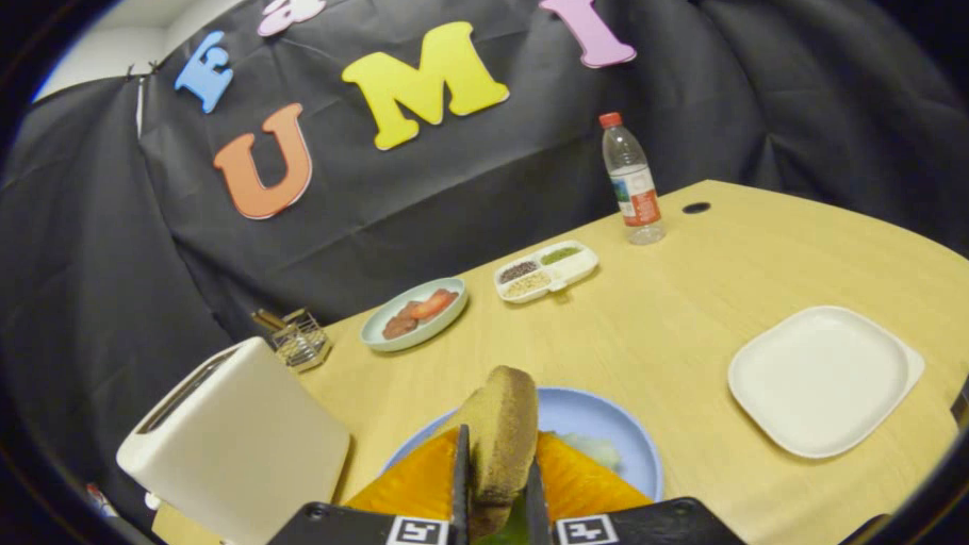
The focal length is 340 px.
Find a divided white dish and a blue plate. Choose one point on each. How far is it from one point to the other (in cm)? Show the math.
Divided white dish: at (548, 270), depth ≈ 54.7 cm
Blue plate: at (604, 418), depth ≈ 21.4 cm
Offset across the image ≈ 12.4 cm
Depth offset = 54.7 - 21.4 = 33.3 cm
Straight-line distance = √(offset across the image² + depth offset²) = √(12.4² + 33.3²) = 35.5 cm
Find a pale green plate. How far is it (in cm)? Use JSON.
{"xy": [414, 313], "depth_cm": 57.6}
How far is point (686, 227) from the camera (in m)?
0.546
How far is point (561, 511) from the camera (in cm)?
7.4
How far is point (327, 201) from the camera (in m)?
0.790
